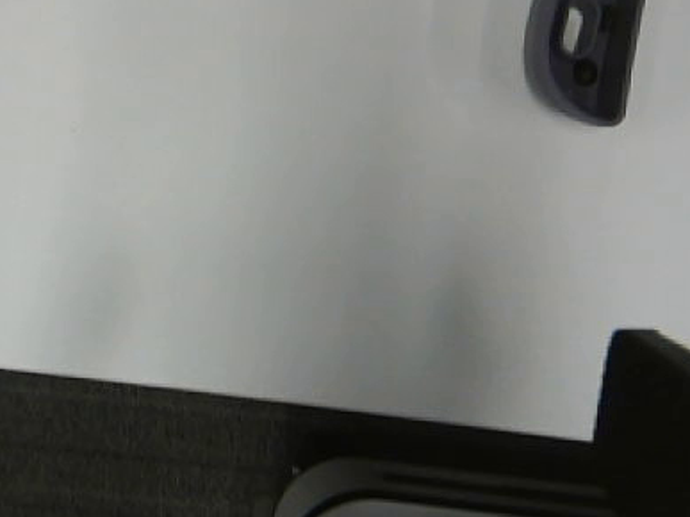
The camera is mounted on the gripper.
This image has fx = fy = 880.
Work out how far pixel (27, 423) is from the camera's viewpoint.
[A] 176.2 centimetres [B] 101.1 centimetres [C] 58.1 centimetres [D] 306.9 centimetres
[B]
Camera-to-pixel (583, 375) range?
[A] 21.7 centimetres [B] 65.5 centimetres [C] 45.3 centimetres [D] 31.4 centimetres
[D]
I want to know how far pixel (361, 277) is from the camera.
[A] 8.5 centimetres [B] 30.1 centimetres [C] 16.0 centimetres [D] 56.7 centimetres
[B]
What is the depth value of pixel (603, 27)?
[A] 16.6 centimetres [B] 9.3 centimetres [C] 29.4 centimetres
[C]
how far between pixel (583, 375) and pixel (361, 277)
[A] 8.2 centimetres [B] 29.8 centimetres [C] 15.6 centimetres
[A]
